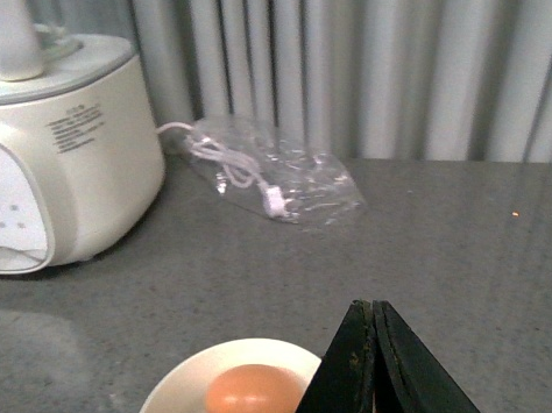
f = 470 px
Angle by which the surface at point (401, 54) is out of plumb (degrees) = 3 degrees
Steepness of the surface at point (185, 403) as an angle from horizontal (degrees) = 55 degrees
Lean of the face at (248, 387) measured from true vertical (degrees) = 85 degrees
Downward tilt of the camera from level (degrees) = 32 degrees
